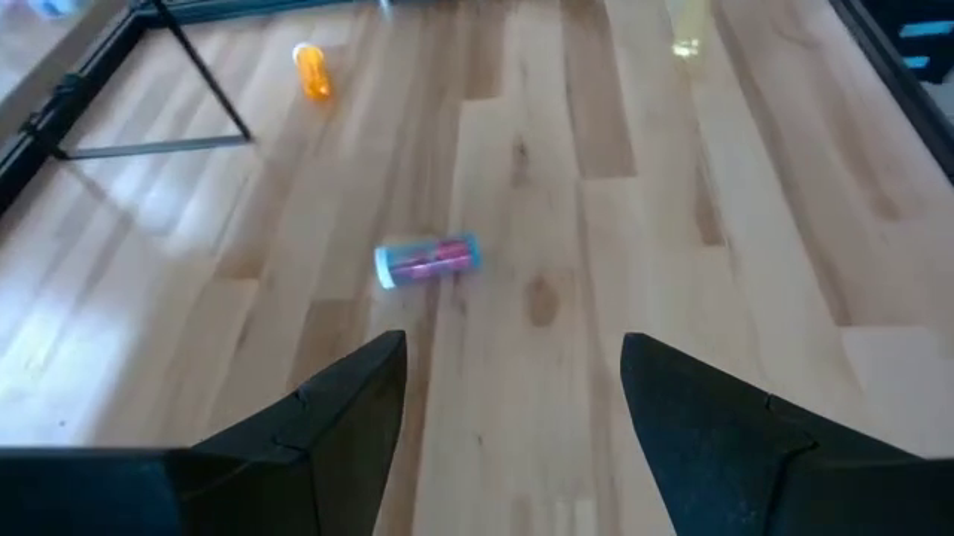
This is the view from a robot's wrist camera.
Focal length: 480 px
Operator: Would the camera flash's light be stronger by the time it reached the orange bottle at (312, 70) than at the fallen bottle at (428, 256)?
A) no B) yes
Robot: A) no
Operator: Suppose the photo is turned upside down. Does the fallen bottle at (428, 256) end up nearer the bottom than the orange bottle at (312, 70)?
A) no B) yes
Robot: A) no
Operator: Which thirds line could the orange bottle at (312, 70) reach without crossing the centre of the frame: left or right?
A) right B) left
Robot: B) left
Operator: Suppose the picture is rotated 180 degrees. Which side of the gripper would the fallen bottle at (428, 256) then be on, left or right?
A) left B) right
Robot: B) right
